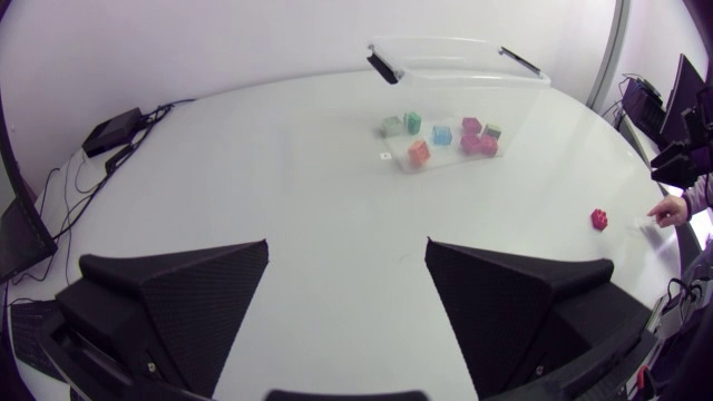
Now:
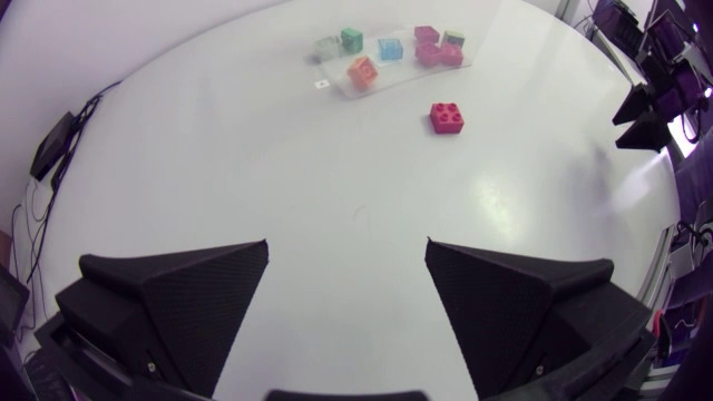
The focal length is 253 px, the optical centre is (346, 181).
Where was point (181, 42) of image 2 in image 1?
[258, 84]
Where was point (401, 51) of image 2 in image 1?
[450, 138]
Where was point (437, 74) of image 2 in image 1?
[475, 161]
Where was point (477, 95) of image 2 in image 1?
[504, 181]
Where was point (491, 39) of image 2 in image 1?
[525, 131]
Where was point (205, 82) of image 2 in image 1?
[284, 130]
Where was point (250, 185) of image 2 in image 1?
[319, 223]
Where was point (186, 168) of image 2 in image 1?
[263, 197]
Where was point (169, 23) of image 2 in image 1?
[252, 64]
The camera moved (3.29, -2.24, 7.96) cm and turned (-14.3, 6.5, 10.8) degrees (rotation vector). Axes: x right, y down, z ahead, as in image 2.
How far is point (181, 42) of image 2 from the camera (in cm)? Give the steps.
Same point in image 1: (258, 84)
Lens distortion: too large to triangulate
Depth ≈ 46.8 cm
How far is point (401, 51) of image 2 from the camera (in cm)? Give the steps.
Same point in image 1: (450, 138)
Lens distortion: too large to triangulate
Depth ≈ 26.9 cm
